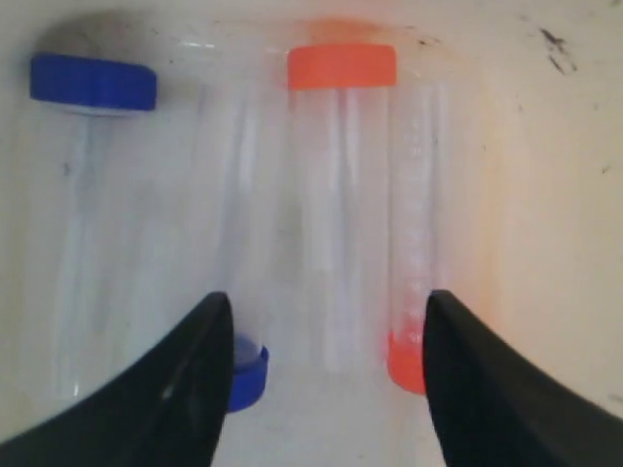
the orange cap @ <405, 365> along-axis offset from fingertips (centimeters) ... 5.1
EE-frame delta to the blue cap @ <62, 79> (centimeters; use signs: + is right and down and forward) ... [-7.1, -5.0, +4.2]
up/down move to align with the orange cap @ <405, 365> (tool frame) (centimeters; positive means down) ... +5.1
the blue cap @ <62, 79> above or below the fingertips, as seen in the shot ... above
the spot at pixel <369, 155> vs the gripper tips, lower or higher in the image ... higher
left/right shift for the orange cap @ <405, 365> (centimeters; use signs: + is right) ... +2.7
